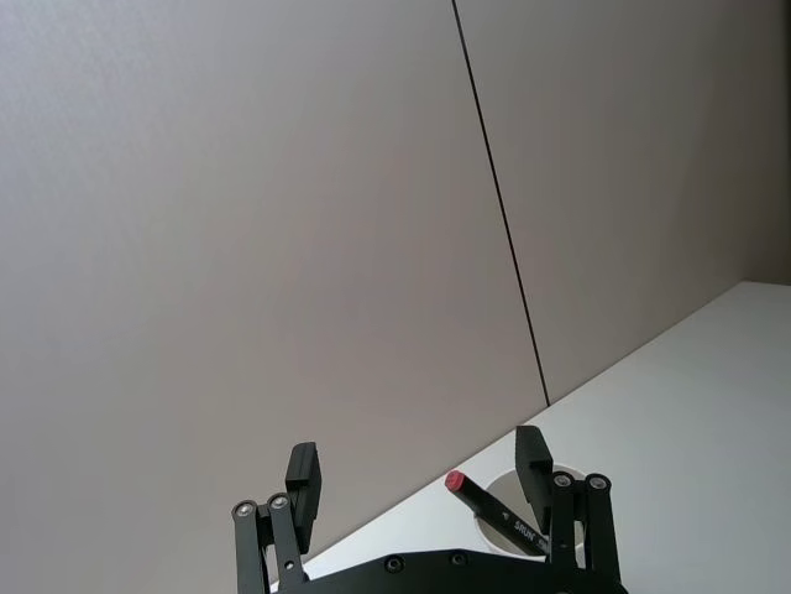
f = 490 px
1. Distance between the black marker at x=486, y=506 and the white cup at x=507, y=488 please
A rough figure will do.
4 cm
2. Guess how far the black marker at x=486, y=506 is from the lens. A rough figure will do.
33 cm
